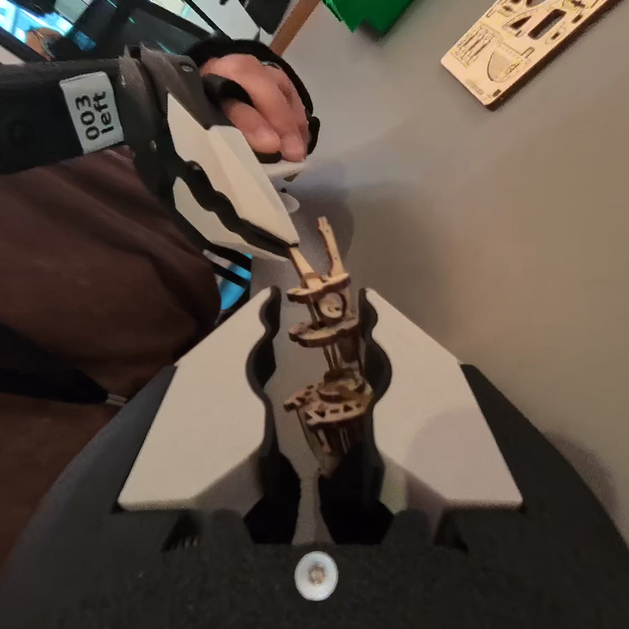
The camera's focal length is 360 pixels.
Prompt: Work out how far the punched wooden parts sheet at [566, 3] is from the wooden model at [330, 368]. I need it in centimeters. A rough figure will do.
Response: Approximately 24 cm

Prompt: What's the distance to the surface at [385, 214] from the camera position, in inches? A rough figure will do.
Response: Approximately 10 in

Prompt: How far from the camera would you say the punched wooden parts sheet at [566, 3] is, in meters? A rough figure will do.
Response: Approximately 0.20 m

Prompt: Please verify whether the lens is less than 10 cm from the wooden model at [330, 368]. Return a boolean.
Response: False

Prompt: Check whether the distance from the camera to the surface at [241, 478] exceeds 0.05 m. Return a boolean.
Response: True

